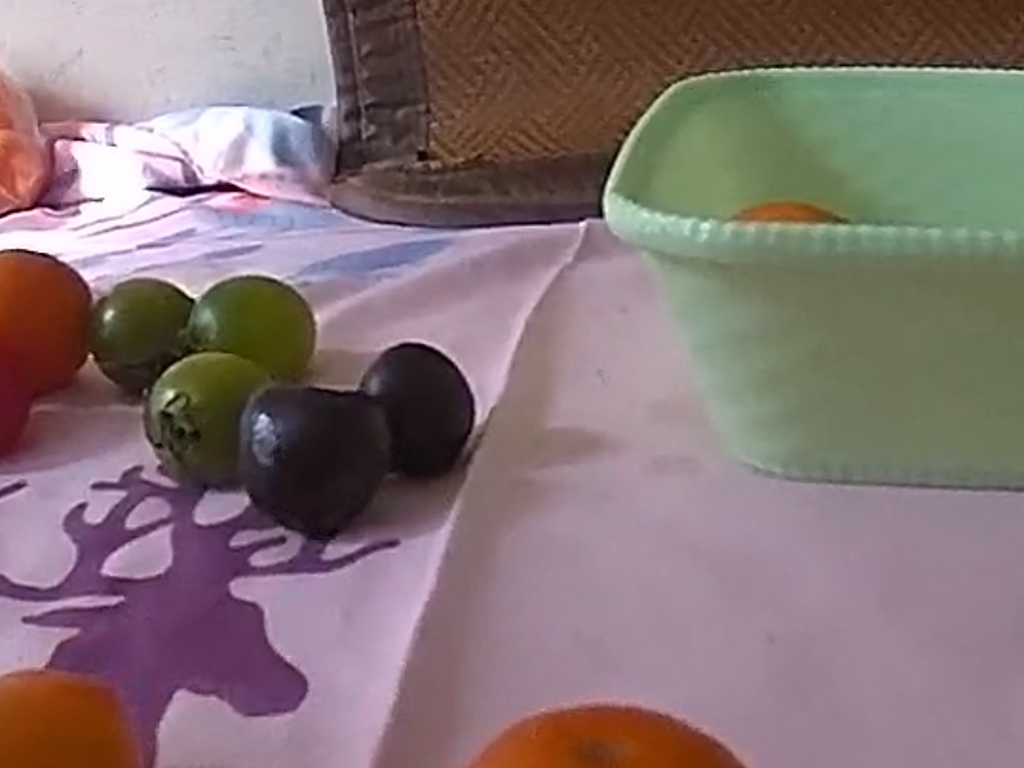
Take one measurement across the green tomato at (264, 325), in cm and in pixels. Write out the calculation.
True size: about 2.9 cm
Edges: (196, 301), (316, 343)
Size in the image = sqrt((316 - 196)^2 + (343 - 301)^2) = 127 px
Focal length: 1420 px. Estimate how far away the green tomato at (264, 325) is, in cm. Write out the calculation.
Distance = focal length * true size / size in the image = 1420 * 2.9 / 127 = 32.4 cm
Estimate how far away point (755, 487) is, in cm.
26.5
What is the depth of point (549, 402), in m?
0.303
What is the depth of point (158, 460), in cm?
27.8
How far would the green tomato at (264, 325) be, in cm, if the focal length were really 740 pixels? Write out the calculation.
Distance = focal length * true size / size in the image = 740 * 2.9 / 127 = 16.9 cm
